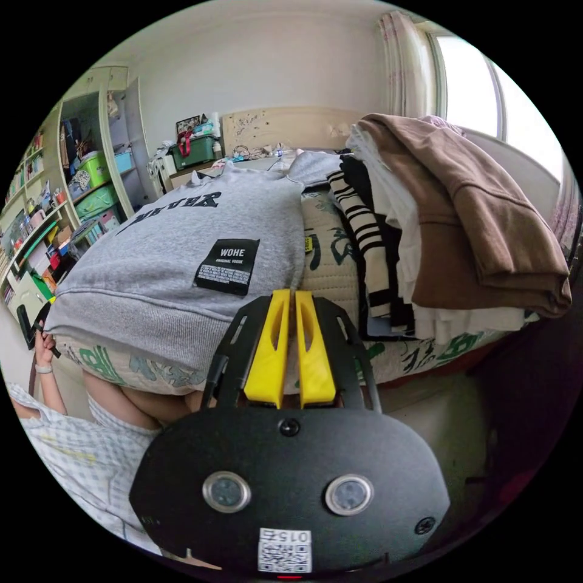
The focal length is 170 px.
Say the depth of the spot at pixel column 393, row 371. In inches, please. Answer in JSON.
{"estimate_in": 9.3}
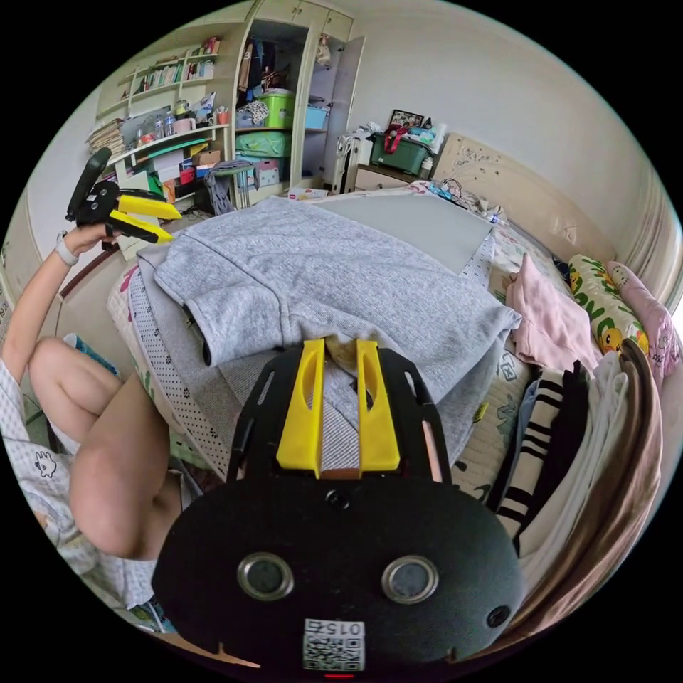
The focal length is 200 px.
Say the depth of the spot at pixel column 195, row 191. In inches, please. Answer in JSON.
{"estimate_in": 60.3}
